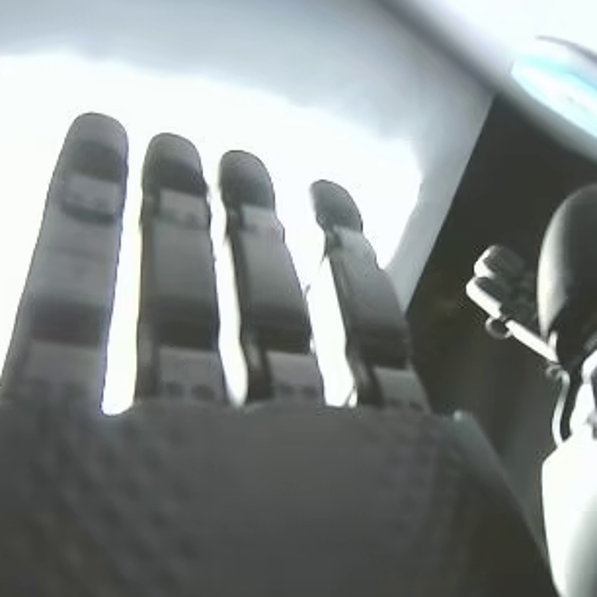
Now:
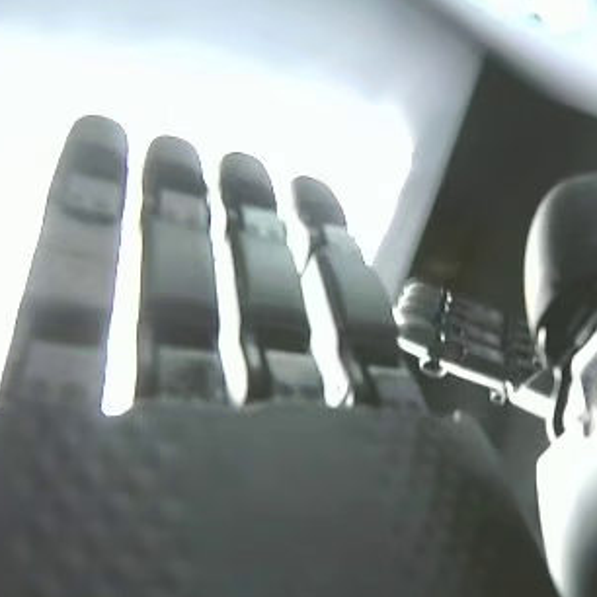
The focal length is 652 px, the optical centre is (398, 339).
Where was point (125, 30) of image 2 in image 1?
[171, 55]
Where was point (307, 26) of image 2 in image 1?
[334, 62]
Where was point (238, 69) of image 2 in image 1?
[269, 97]
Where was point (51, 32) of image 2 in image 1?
[105, 52]
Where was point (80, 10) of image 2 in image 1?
[132, 34]
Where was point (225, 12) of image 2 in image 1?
[261, 45]
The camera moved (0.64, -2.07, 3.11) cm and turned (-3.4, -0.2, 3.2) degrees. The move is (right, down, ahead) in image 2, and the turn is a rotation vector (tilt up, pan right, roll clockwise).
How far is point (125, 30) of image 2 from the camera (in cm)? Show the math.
In image 1: (171, 55)
Lens distortion: small
Without the rotation = (171, 55) rotated by (3.4, 0.2, -3.2) degrees = (150, 22)
Parallax in x = 150 - 125 = 25 px
Pixels from centre = 150 - 398 = -248 px
Depth = (focal length * move right - pixels from centre * move ahead) / parallax = (652 * 0.64 - (-248) * 3.11) / 25 = (417.28 - (-771.28)) / 25 = 1188.56 / 25 = 47.5 cm
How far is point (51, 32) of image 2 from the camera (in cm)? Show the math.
In image 1: (105, 52)
Lens distortion: too large to triangulate
Estimated depth: about 43.4 cm
